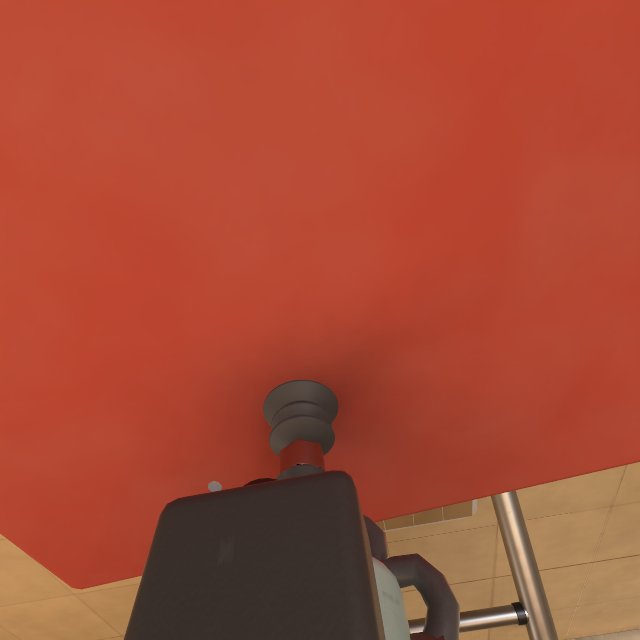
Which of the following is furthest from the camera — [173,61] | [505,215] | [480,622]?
[480,622]

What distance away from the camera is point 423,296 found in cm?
11.3

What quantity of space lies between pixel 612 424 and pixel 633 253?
0.234ft

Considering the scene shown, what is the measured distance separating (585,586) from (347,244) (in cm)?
261.0

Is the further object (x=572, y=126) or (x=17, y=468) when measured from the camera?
(x=17, y=468)

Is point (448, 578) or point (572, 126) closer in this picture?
point (572, 126)

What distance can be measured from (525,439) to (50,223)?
165 millimetres

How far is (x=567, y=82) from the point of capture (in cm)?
8.7

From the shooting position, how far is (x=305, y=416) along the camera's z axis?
117 millimetres

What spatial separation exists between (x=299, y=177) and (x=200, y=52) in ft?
0.10

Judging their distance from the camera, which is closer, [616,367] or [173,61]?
[173,61]

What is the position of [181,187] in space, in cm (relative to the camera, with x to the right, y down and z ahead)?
(-3.2, -3.1, 9.3)

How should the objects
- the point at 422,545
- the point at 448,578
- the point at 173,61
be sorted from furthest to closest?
the point at 448,578 > the point at 422,545 > the point at 173,61

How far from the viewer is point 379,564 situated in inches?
3.10

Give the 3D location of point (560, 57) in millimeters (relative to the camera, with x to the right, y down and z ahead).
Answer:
(51, -55, 85)

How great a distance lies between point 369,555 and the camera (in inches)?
2.40

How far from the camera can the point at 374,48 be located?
0.08 m

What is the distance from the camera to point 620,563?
1848 millimetres

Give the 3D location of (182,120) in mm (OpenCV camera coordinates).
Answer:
(-29, -43, 86)

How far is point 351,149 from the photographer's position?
91mm

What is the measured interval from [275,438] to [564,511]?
6.254ft

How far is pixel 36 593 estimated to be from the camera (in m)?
1.69

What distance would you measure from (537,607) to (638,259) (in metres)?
0.93
